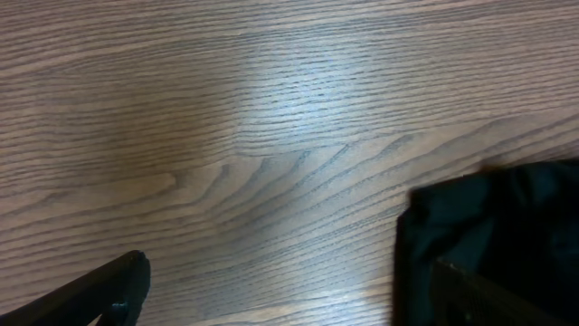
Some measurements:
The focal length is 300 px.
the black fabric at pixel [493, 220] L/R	right
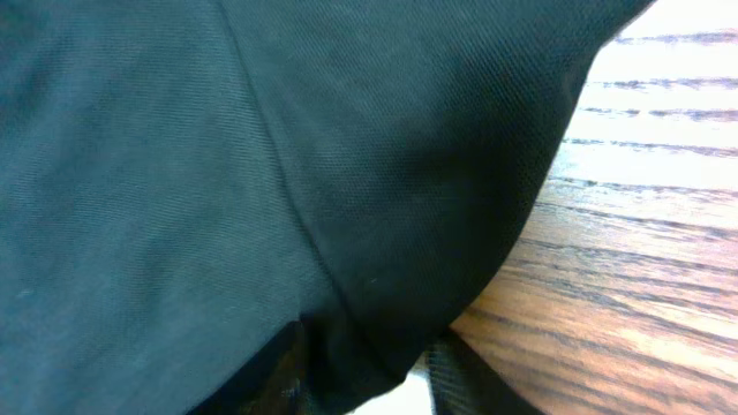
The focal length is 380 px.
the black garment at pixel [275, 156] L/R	left
